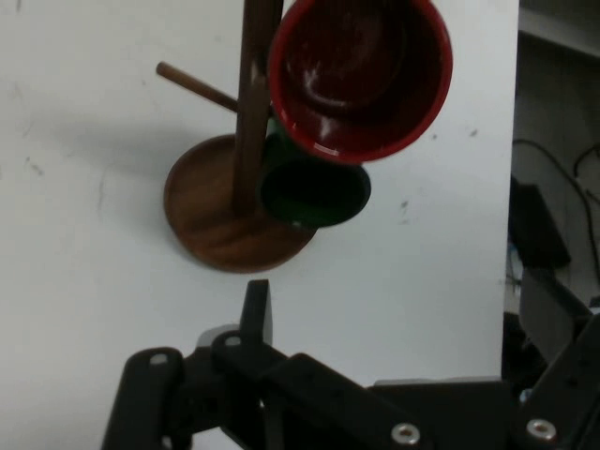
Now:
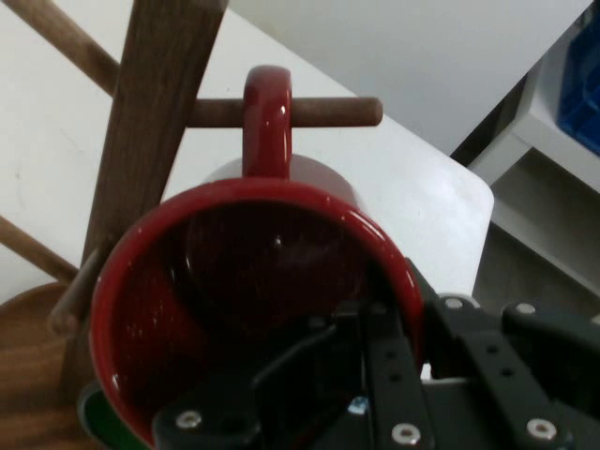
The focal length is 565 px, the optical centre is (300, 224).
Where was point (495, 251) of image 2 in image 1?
[543, 67]
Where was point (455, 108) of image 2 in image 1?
out of view
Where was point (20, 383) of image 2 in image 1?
[206, 209]
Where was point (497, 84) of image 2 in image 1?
out of view
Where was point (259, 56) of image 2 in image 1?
out of view
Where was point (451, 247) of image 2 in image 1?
[488, 47]
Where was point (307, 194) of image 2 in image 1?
out of view
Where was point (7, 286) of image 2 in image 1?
[170, 156]
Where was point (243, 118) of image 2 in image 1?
out of view
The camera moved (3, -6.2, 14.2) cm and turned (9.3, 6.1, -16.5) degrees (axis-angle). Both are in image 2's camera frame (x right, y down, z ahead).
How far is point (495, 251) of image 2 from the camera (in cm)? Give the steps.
Match in image 1: (543, 67)
Lens distortion: small
Corrected for the turn = (543, 67) rotated by (-9.3, -6.1, 16.5) degrees = (490, 227)
Parallax in y = 227 - 251 = -24 px
Pixels from centre = 227 - 224 = 3 px
Depth = (focal length · move down - pixels from centre · move ahead) / parallax = (565 · (-6.2) - 3 · 14.2) / (-24) = (-3503 - 42.6) / (-24) = -3545.6 / (-24) = 147.7 cm
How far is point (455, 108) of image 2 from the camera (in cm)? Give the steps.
Match in image 1: out of view, so can't triangulate
Estimated depth ≈ 111.0 cm
